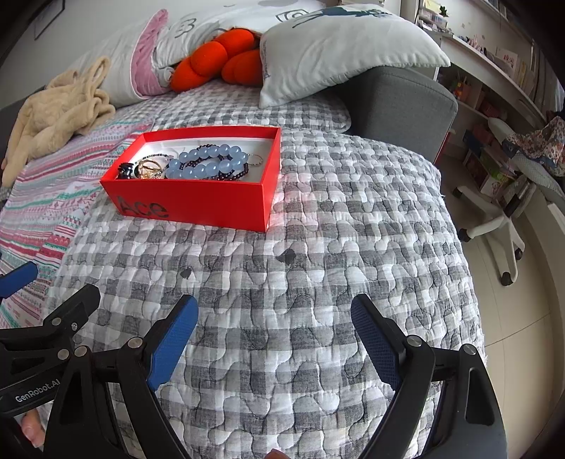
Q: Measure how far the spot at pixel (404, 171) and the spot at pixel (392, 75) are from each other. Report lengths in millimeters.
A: 173 mm
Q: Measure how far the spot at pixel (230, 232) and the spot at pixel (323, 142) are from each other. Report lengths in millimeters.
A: 194 mm
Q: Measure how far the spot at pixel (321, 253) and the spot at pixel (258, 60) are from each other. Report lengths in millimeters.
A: 551 mm
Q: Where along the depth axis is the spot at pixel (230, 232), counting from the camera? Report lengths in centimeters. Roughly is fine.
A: 20 cm
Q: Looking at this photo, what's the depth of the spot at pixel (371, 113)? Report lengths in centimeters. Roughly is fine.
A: 31 cm
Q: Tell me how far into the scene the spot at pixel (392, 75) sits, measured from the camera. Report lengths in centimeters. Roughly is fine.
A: 24 cm
